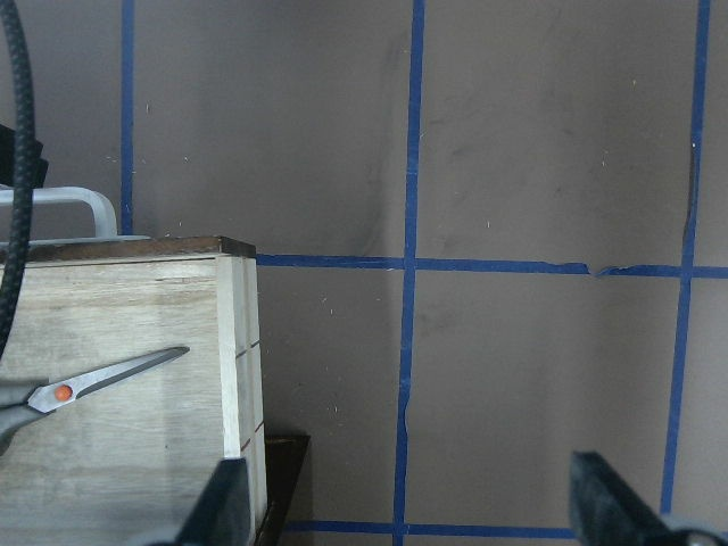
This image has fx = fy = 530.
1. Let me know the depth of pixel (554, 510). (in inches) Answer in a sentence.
The camera is separated from pixel (554, 510) by 18.6 inches.
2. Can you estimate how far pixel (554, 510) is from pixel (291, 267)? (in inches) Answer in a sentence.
Measured in 3D, the distance from pixel (291, 267) to pixel (554, 510) is 12.5 inches.
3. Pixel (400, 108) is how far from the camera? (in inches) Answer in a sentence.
The camera depth at pixel (400, 108) is 17.3 inches.
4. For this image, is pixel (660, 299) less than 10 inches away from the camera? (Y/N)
N.
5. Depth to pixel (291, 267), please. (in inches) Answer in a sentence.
From where the picture was taken, pixel (291, 267) is about 17.8 inches away.
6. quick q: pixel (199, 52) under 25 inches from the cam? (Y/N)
Y.
